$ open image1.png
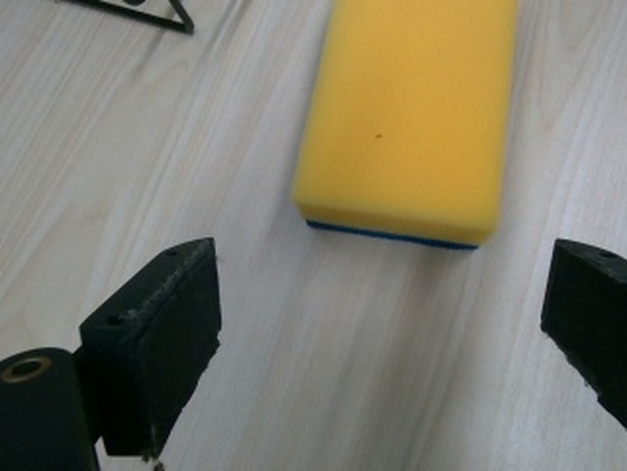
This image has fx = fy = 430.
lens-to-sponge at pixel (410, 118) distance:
0.144 m.
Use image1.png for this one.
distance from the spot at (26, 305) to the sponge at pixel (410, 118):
0.176 m.
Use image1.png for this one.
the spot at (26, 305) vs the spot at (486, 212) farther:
The spot at (26, 305).
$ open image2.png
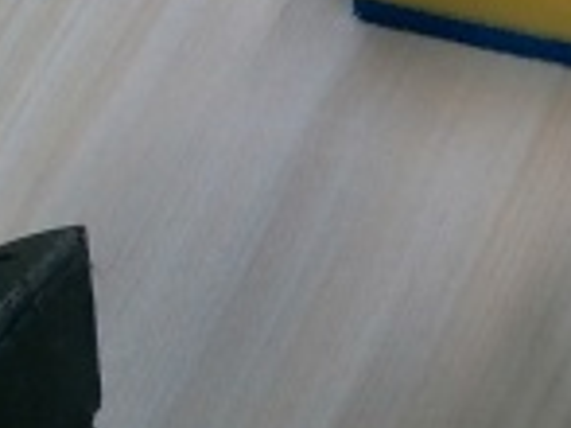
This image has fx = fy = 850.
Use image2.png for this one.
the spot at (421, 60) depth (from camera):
0.170 m.
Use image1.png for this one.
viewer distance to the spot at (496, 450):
0.145 m.
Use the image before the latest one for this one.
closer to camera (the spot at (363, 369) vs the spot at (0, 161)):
The spot at (363, 369).
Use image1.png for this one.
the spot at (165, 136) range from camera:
0.199 m.
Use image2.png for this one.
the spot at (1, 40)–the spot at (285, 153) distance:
0.069 m.
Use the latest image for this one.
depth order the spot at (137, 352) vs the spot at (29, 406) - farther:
The spot at (137, 352).
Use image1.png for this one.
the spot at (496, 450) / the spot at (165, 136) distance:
0.187 m.
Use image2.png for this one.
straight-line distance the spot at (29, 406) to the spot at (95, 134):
0.102 m.
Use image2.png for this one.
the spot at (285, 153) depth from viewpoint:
0.169 m.
